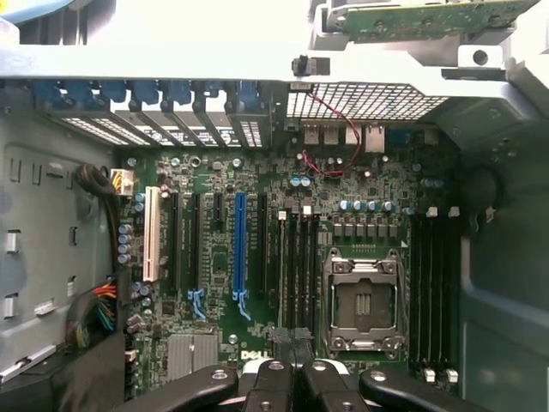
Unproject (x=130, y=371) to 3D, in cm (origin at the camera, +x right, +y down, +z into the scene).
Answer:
(-13.3, 15.0, 31.1)

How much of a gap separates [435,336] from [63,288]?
12.66 inches

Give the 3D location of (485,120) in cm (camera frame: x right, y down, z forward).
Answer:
(14.2, -6.0, 22.5)

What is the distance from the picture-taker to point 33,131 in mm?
215

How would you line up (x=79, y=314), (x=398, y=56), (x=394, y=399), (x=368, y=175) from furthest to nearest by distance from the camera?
(x=368, y=175) → (x=79, y=314) → (x=398, y=56) → (x=394, y=399)

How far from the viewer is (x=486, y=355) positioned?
0.28 m

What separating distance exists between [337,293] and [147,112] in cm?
22.3

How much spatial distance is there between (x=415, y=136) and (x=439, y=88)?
0.449ft

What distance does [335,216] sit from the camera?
12.64 inches

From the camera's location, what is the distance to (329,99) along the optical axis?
24.1cm

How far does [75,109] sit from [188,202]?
0.13 m

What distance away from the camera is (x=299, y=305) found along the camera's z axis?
31.6 cm

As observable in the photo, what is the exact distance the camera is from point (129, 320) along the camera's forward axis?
12.09 inches

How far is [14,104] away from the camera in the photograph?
0.654 ft

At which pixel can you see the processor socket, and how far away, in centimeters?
[362,302], 31.6 centimeters

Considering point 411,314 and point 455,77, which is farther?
point 411,314

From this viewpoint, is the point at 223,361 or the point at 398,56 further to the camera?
the point at 223,361

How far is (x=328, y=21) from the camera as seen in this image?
28.9cm
